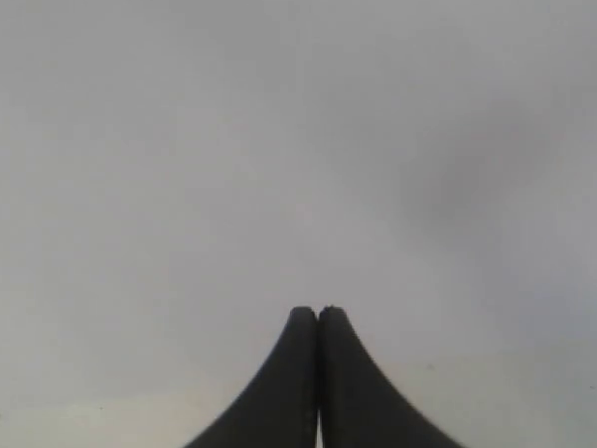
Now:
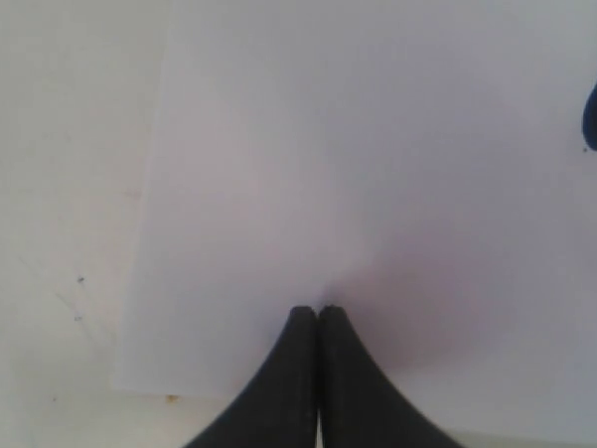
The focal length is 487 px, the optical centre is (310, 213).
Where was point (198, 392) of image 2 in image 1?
[20, 410]
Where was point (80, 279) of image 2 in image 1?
out of view
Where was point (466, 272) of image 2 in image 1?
[240, 256]
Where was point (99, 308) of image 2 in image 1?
out of view
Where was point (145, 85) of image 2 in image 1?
out of view
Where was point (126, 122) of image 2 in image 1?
out of view
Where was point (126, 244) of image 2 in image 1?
out of view
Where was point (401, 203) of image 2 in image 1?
[172, 211]
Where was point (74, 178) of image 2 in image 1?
out of view
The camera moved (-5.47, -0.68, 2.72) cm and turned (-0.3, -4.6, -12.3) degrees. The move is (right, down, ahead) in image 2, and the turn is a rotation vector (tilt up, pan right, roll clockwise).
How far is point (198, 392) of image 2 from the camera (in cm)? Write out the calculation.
Same point in image 1: (20, 410)
Lens distortion: small
Corrected for the turn = (20, 410) rotated by (0.3, 4.6, 12.3) degrees = (38, 339)
Disparity in x = 38 - 198 = -160 px
Pixels from centre = 38 - 310 = -272 px
Depth = (focal length × move right - pixels from centre × move ahead) / disparity = (487 × (-5.47) - (-272) × 2.72) / (-160) = (-2663.89 - (-739.84)) / (-160) = -1924.05 / (-160) = 12.0 cm
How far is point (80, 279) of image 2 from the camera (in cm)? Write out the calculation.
Same point in image 1: out of view, so can't triangulate
Depth by eye ≈ 12.3 cm
